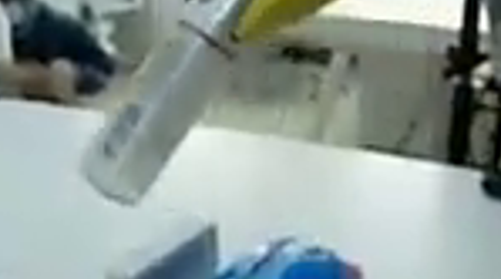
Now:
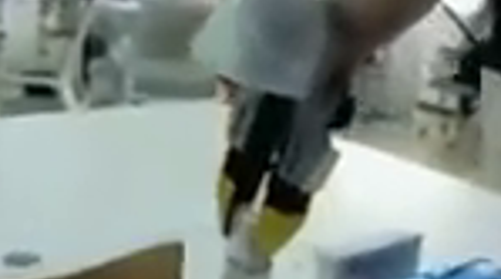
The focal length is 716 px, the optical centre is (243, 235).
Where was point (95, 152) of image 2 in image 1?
out of view
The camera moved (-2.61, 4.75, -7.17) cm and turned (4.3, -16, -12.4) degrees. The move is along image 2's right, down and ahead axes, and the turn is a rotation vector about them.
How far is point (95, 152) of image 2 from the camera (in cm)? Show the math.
Same point in image 1: out of view, so can't triangulate
Depth ≈ 103.6 cm
